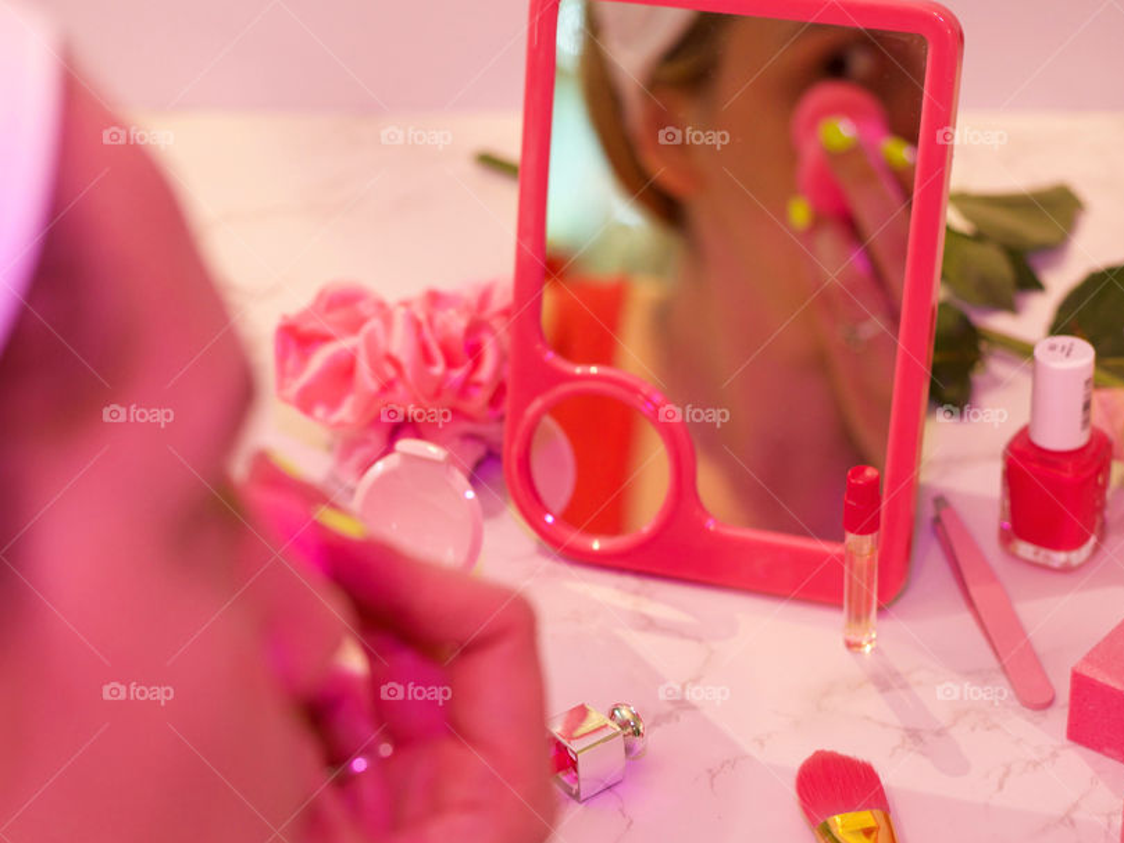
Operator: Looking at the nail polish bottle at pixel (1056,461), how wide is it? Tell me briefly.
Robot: The nail polish bottle at pixel (1056,461) has a width of 3.3cm.
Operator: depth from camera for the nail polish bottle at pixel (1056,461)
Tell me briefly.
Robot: The nail polish bottle at pixel (1056,461) is at a depth of 74.6cm.
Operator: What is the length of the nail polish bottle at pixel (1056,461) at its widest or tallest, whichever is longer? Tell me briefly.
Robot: Measured along its longest side, the nail polish bottle at pixel (1056,461) is about 7.3cm.
